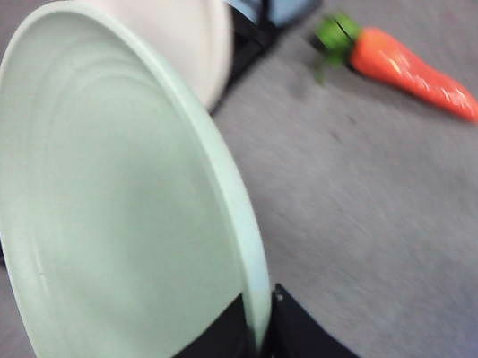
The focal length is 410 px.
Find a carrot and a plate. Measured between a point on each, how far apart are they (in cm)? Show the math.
Carrot: at (376, 54), depth: about 38.6 cm
Plate: at (130, 237), depth: about 17.9 cm
Offset across the image: about 23.1 cm
Depth offset = 38.6 - 17.9 = 20.7 cm
Total distance = sqrt(offset across the image^2 + depth offset^2) = sqrt(23.1^2 + 20.7^2) = 31.0 cm
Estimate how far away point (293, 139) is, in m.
0.408
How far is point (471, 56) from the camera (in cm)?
41.3
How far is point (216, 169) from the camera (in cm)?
9.7
